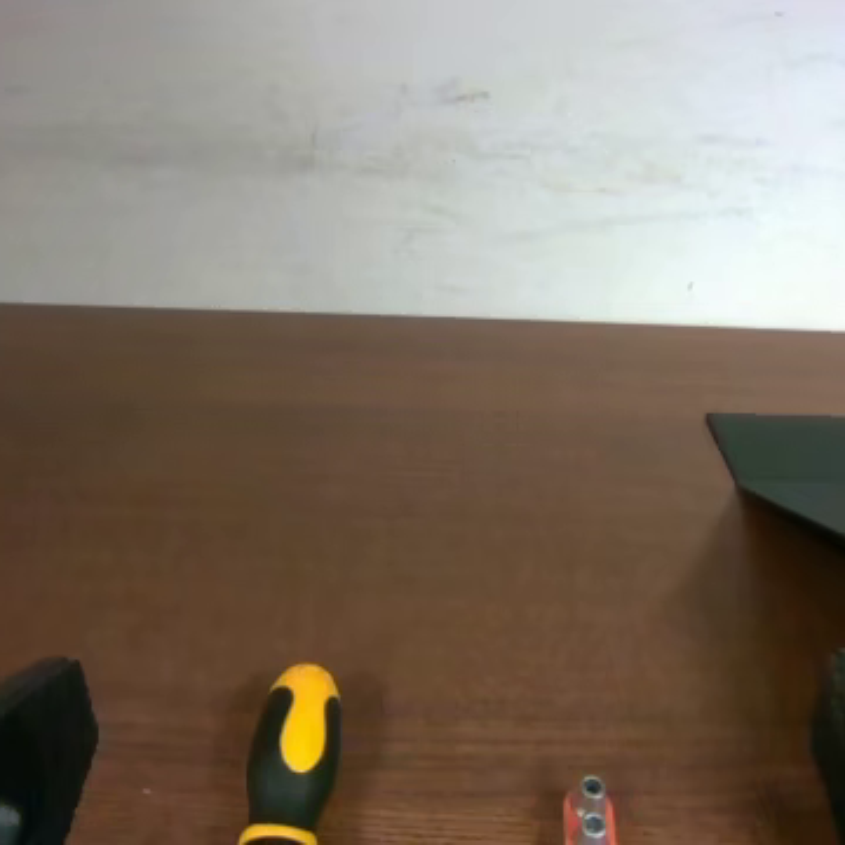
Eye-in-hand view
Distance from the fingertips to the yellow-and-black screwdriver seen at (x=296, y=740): 17.6cm.
